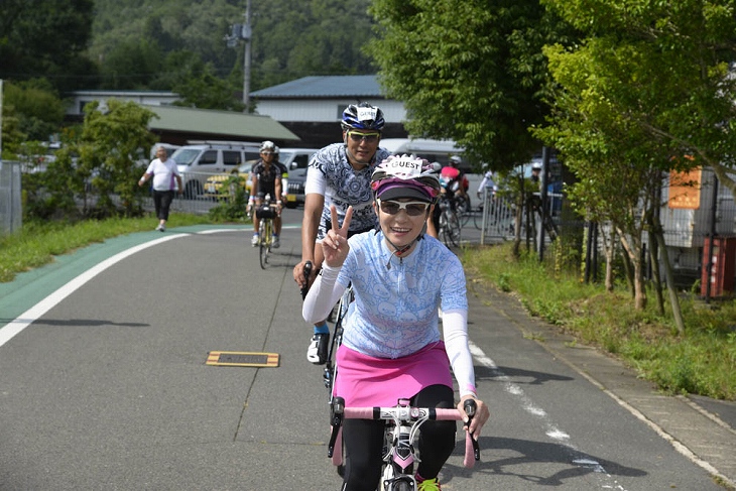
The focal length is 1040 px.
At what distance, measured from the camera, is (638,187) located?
12.1 m

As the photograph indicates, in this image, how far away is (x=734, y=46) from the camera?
9.53 meters

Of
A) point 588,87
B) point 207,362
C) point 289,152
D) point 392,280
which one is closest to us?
point 392,280

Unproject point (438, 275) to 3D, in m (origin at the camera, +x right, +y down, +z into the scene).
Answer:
(0.29, 0.13, 4.32)

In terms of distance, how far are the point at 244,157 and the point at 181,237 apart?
705 inches

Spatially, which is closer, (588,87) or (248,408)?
(248,408)

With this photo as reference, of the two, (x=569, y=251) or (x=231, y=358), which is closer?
(x=231, y=358)

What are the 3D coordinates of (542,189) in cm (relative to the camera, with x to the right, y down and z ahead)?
(298, -96, 1773)

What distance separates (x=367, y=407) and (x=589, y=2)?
6.40 meters

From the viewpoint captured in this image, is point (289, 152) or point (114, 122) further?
point (289, 152)

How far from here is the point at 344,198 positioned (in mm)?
6703

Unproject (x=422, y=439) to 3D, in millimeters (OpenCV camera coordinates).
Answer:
(208, 732, 3941)

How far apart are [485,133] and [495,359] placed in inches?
356

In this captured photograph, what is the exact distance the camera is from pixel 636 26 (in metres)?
9.48

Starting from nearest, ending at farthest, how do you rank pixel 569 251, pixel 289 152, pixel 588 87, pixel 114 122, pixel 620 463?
pixel 620 463 < pixel 588 87 < pixel 569 251 < pixel 114 122 < pixel 289 152

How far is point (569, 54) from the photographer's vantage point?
11164mm

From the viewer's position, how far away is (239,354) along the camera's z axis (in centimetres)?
935

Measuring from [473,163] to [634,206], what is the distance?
26.9 ft

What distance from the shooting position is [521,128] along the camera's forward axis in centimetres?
1912

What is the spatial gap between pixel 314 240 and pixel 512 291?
30.4ft

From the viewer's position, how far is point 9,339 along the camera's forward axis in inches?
368

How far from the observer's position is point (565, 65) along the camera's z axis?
11133mm

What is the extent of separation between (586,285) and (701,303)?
5.13ft
